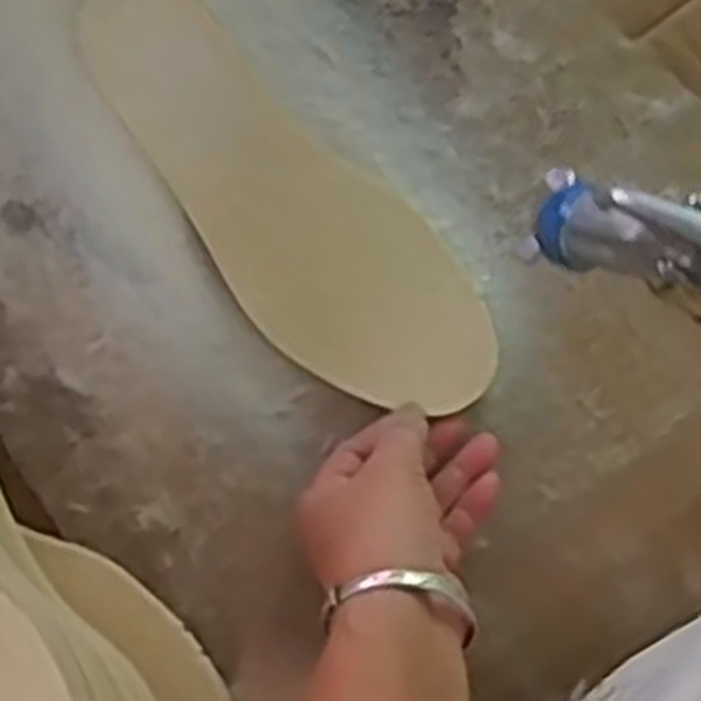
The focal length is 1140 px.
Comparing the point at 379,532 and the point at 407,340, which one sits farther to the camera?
the point at 407,340

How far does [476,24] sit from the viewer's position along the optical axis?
56.2 centimetres

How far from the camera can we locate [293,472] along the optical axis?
55.2 centimetres

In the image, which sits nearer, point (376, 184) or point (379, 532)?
point (379, 532)

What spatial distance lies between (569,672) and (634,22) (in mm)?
325

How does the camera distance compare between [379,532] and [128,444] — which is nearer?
[379,532]

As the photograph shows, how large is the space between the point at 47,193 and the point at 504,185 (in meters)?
0.227

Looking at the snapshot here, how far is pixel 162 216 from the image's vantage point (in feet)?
1.819

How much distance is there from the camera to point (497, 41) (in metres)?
0.561

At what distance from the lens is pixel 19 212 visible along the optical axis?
0.558 m

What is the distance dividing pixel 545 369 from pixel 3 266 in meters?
0.270

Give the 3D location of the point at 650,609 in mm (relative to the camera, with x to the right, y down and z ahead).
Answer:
(142, 122, 552)

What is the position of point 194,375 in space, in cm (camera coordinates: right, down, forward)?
(-7.6, 1.2, 55.3)

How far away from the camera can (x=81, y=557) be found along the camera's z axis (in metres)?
0.514

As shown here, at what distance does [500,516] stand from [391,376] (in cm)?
8.5

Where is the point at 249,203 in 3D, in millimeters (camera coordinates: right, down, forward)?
(-50, -72, 552)

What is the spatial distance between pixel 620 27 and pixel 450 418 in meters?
0.215

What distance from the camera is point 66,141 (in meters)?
0.558

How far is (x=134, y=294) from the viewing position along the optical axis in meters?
0.555

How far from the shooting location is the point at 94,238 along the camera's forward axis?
0.556m

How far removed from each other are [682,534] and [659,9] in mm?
262
